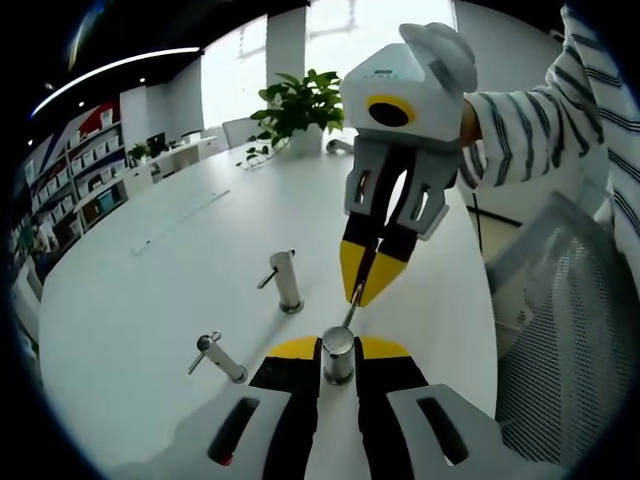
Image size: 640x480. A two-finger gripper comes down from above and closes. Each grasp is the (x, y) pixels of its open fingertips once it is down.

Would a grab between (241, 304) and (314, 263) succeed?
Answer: Yes

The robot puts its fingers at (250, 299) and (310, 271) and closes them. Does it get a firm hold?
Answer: Yes

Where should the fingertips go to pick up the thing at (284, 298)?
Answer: [[260, 279], [311, 283]]

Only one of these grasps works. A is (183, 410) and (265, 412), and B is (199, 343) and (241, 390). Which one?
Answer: B

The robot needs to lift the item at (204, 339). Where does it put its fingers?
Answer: [[184, 364], [258, 360]]

